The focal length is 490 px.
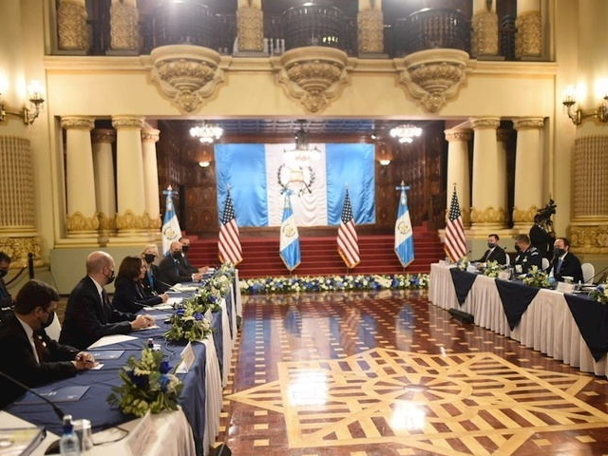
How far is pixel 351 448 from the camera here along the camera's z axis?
3.56 m

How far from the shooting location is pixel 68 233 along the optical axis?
1029 centimetres

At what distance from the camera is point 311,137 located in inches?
676

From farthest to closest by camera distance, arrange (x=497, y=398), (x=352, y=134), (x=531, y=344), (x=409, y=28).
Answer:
(x=352, y=134) > (x=409, y=28) > (x=531, y=344) > (x=497, y=398)

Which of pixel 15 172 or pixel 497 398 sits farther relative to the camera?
pixel 15 172

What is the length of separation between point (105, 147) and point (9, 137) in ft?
6.81

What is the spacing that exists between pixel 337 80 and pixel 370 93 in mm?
808

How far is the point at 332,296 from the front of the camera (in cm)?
1059

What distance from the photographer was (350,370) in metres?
5.39

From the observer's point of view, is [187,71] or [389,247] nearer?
[187,71]

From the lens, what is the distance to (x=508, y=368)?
5.40 metres

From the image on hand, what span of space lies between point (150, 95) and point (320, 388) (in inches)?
306

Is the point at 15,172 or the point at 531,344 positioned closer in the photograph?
the point at 531,344

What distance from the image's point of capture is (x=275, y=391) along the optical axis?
481 cm

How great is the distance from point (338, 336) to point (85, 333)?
3.91 m

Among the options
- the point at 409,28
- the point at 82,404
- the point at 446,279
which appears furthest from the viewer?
the point at 409,28

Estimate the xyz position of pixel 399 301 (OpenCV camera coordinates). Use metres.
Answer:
(1.94, 1.49, 9.82)

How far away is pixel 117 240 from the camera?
10350 millimetres

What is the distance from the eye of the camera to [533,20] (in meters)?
10.8

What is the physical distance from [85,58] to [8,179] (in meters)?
2.84

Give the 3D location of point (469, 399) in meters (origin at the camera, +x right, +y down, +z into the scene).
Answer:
(1.54, 1.59, 4.46)

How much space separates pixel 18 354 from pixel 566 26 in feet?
39.9

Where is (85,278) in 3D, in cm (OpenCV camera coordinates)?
(-174, 41, 397)
